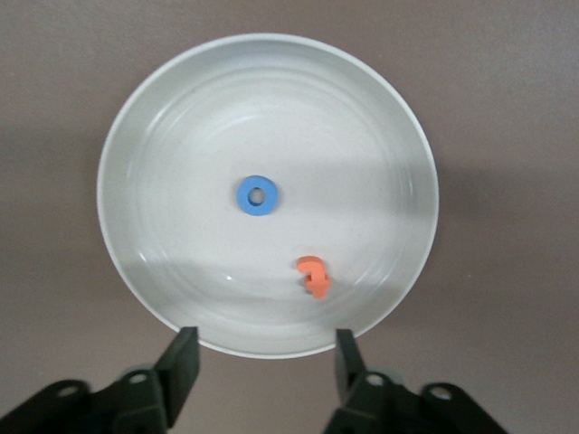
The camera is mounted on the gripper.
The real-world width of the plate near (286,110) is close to 19.5 cm.
